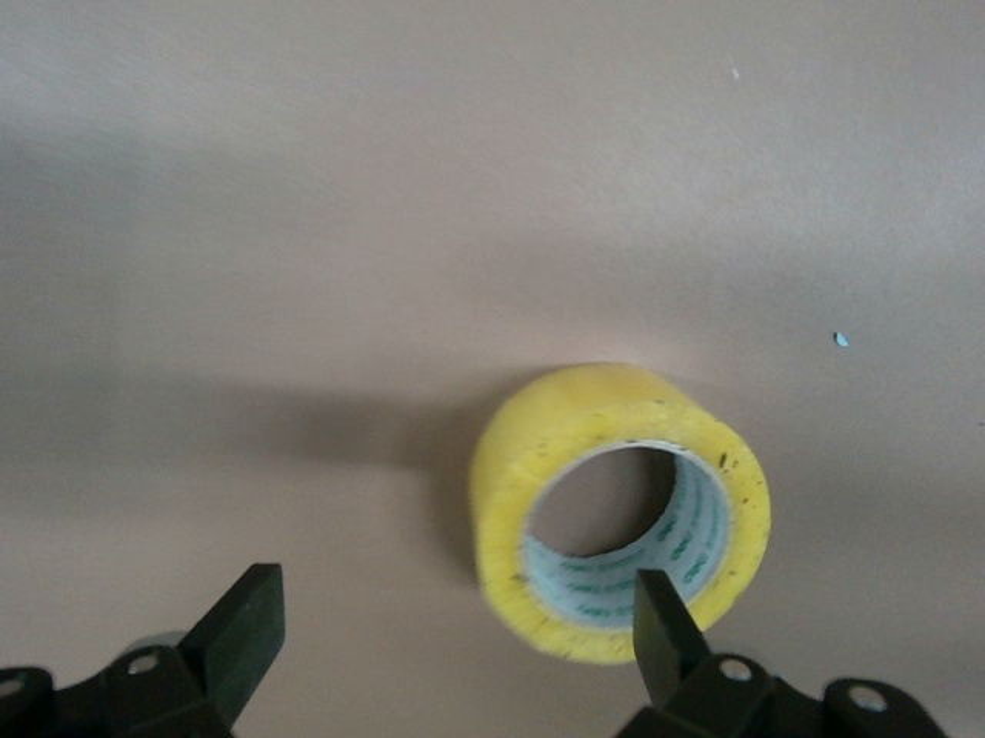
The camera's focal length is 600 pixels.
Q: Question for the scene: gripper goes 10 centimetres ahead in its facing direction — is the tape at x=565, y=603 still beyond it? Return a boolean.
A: false
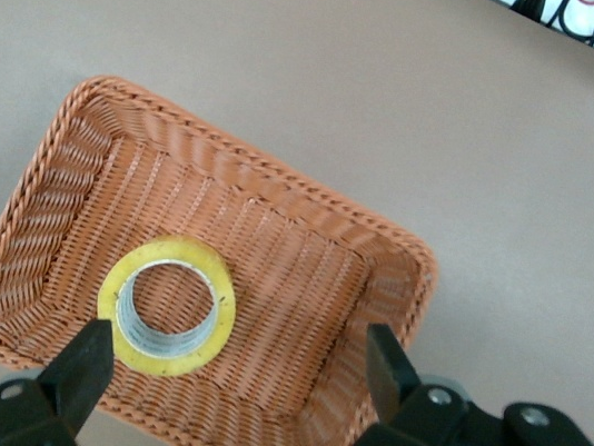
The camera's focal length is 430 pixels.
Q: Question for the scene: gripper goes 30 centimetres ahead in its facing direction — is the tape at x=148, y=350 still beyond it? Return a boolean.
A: false
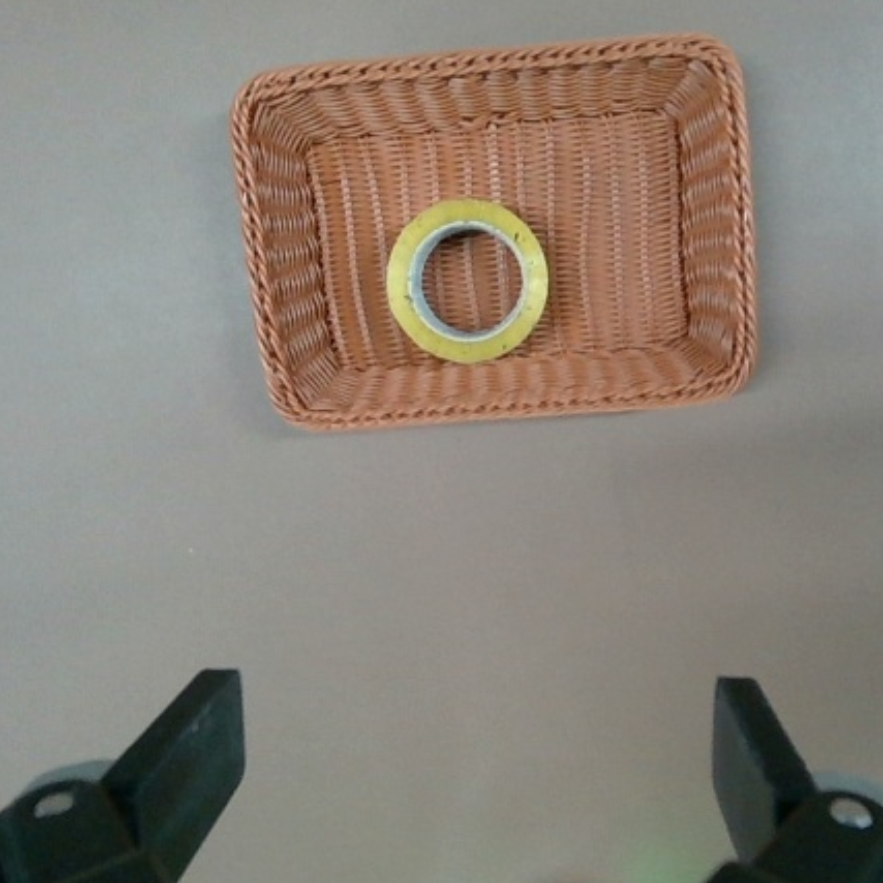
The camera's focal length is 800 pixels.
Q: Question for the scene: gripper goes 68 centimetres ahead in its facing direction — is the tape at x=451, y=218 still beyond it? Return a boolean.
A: false
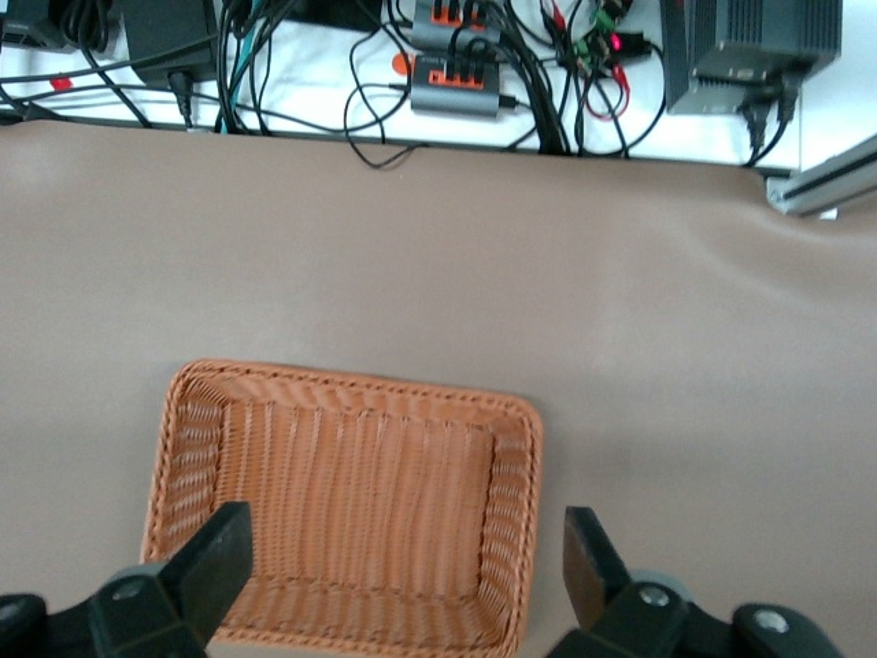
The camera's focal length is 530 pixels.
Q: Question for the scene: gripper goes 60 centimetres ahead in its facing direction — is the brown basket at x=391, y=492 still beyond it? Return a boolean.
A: false
